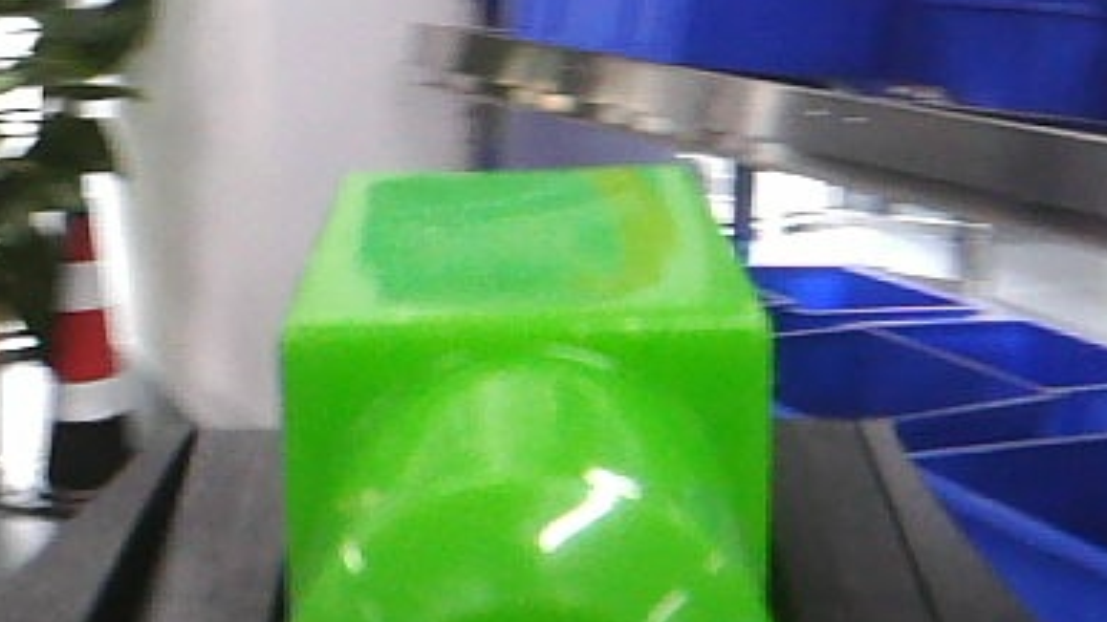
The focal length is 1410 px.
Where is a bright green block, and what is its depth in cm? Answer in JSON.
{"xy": [529, 465], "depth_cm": 7.8}
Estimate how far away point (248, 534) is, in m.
0.099
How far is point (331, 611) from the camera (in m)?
0.079
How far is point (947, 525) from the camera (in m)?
0.098
